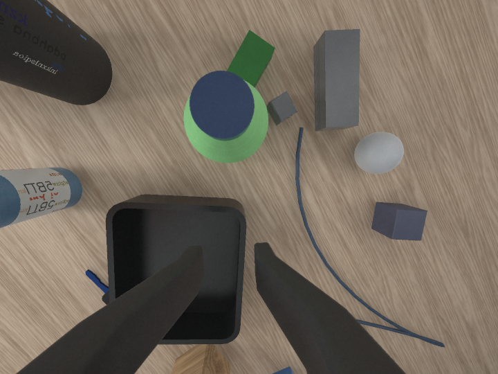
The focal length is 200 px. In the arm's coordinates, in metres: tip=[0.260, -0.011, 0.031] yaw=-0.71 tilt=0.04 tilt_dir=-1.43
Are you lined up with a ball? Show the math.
Ball: at (379, 152)
Spot straight below the gripper: (232, 216)
Gap right in the image: about 0.142 m
Gap up in the image: about 0.065 m
Image right, in the arm's axes = (cos(yaw), sin(yaw)) = (cos(-0.71), sin(-0.71)) = (0.758, -0.652)
Image up, in the arm's axes = (-sin(yaw), cos(yaw)) = (0.652, 0.758)
Move = gap right * image right + gap up * image up = 0.142 * (0.758, -0.652) + 0.065 * (0.652, 0.758) = (0.150, -0.043) m
Target = tip + move = (0.260, -0.011) + (0.150, -0.043) = (0.410, -0.054) m
Length of the move = sqrt(0.150^2 + (-0.043)^2) = 0.156 m
Lined up (within 0.02 m)? 0.156 >= 0.02, so no
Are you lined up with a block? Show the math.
Block: at (281, 108)
Spot straight below the gripper: (232, 216)
Gap right in the image: about 0.053 m
Gap up in the image: about 0.110 m
Image right, in the arm's axes = (cos(yaw), sin(yaw)) = (cos(-0.71), sin(-0.71)) = (0.758, -0.652)
Image up, in the arm's axes = (-sin(yaw), cos(yaw)) = (0.652, 0.758)
Move = gap right * image right + gap up * image up = 0.053 * (0.758, -0.652) + 0.110 * (0.652, 0.758) = (0.112, 0.049) m
Target = tip + move = (0.260, -0.011) + (0.112, 0.049) = (0.372, 0.038) m
Length of the move = sqrt(0.112^2 + 0.049^2) = 0.122 m
Lined up (within 0.02 m)? 0.122 >= 0.02, so no
